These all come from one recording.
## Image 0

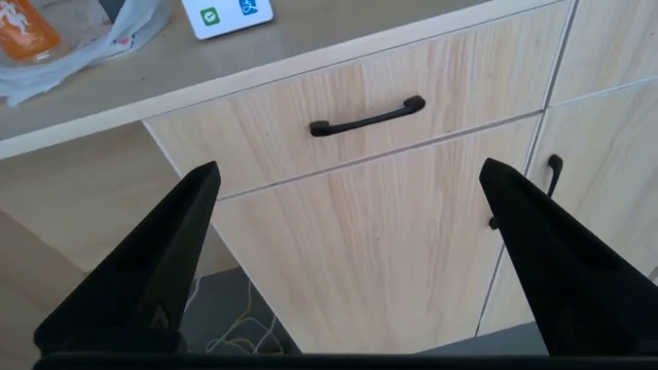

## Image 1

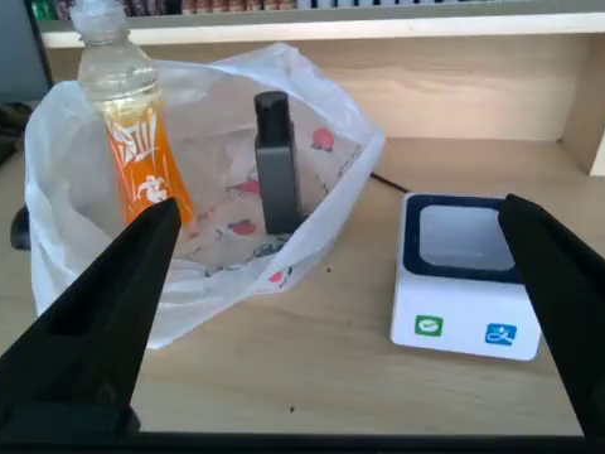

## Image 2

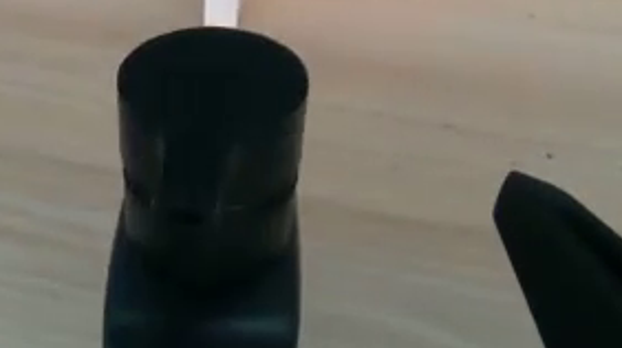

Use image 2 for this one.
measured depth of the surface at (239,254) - 4.5 inches
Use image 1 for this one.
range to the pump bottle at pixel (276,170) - 15.6 inches
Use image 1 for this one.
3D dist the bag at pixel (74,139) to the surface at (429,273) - 13.6 inches
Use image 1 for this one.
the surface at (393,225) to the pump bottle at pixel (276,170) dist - 5.5 inches
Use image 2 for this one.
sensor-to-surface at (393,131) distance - 13.3 inches
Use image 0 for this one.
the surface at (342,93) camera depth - 14.1 inches
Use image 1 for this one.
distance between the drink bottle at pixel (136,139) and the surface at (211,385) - 8.6 inches
